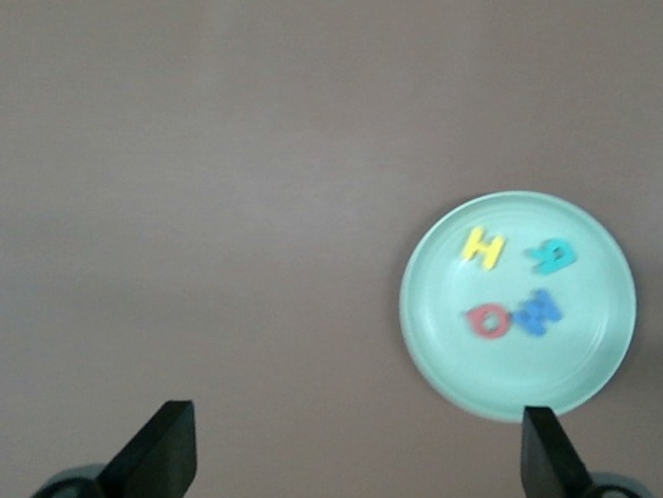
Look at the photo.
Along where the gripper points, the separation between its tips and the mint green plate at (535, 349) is thirty-three centimetres.
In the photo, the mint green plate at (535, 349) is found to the right of the gripper.
